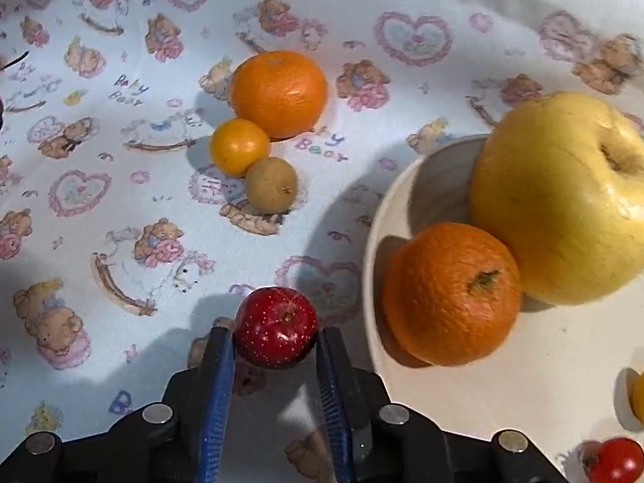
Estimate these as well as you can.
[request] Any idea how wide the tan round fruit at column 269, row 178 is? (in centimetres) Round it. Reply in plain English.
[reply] The tan round fruit at column 269, row 178 is approximately 2 centimeters in width.
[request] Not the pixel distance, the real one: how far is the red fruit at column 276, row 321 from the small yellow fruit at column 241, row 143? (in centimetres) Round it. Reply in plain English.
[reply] A straight line from the red fruit at column 276, row 321 to the small yellow fruit at column 241, row 143 would be 9 centimeters long.
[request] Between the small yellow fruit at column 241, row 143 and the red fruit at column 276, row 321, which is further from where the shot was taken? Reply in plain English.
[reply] Between the red fruit at column 276, row 321 and the small yellow fruit at column 241, row 143, the more distant from the lens is the small yellow fruit.
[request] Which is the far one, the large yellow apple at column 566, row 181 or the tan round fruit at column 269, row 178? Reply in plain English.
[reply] Given the large yellow apple at column 566, row 181 and the tan round fruit at column 269, row 178, the farther one from the lens is the tan round fruit.
